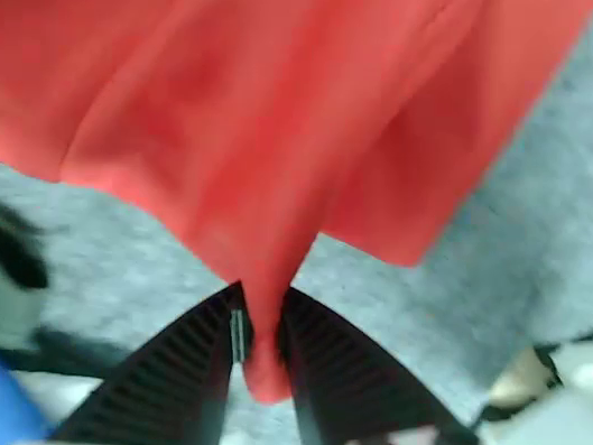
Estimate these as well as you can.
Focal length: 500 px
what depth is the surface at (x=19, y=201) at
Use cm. approx. 16.3cm
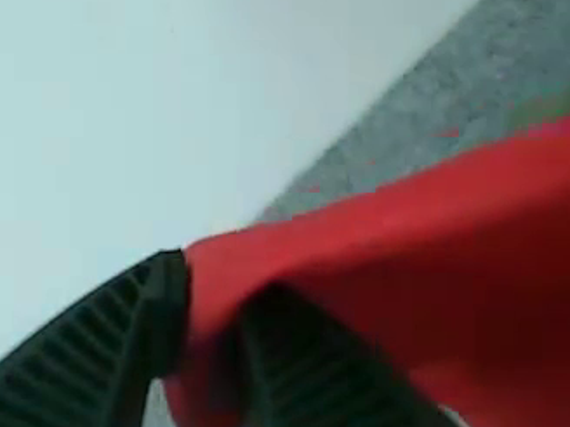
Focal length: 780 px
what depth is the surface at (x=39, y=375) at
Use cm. approx. 10.0cm
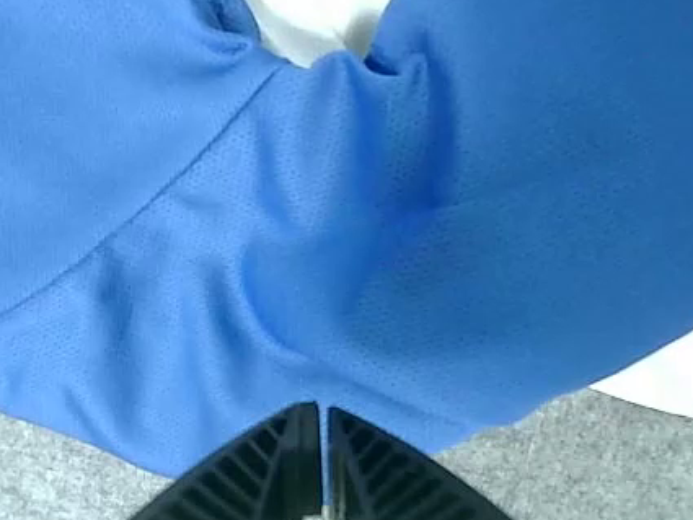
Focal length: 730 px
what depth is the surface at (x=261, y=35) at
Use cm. approx. 16.2cm
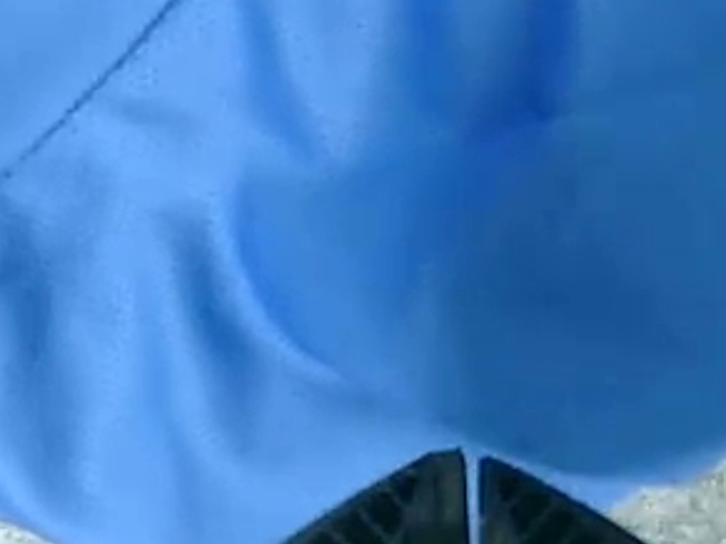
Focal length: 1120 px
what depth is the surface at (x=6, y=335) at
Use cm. approx. 16.3cm
